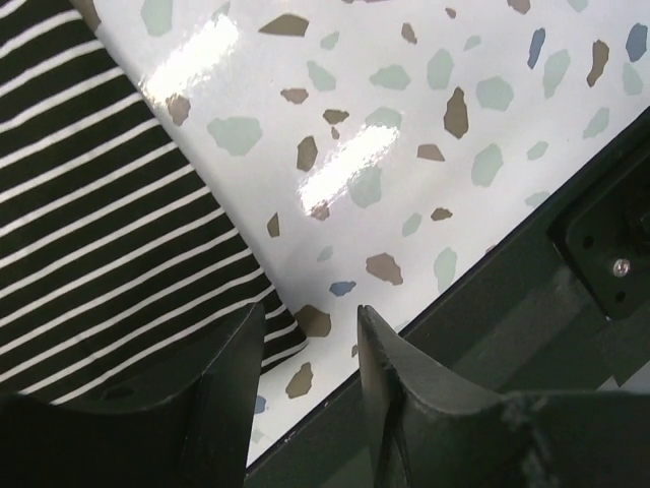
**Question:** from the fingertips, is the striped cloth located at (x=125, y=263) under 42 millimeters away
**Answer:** Nope

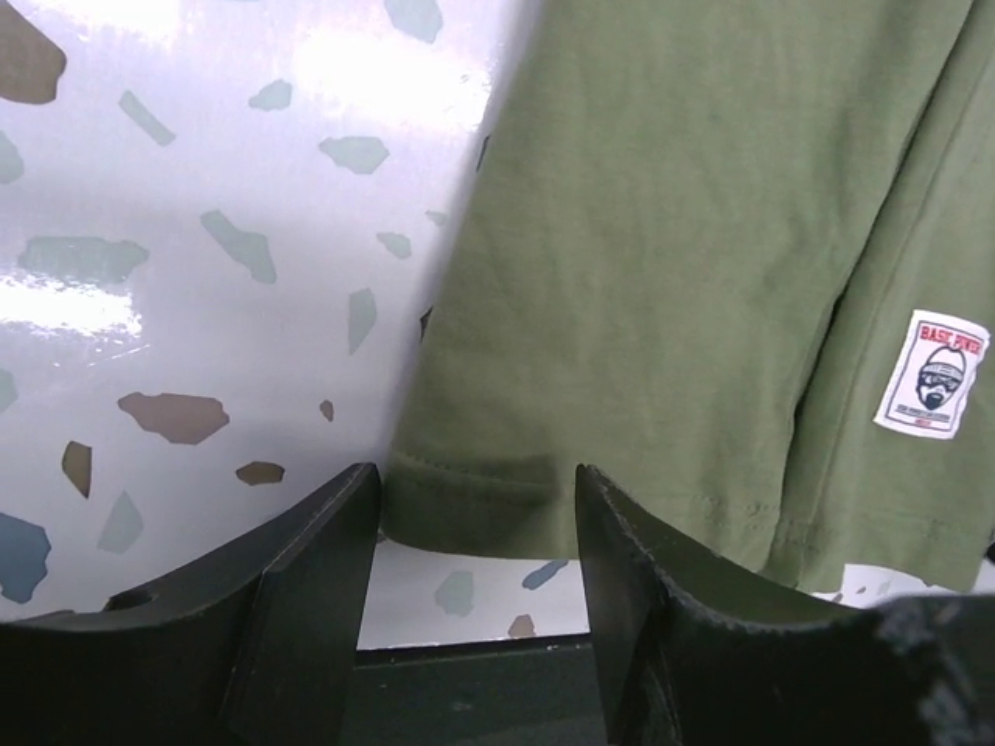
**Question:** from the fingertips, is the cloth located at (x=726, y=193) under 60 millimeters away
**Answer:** Nope

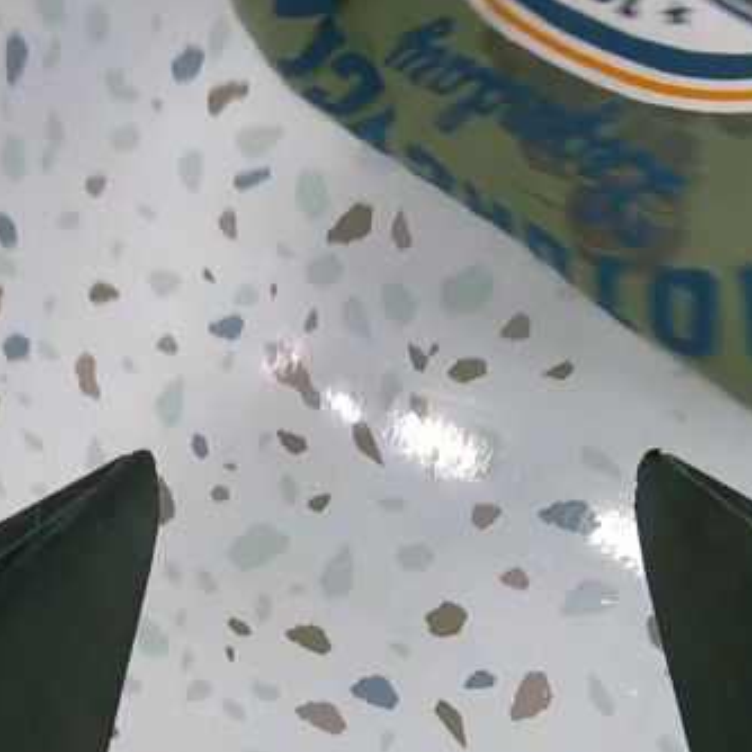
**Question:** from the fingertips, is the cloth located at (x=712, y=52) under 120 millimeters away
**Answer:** Nope

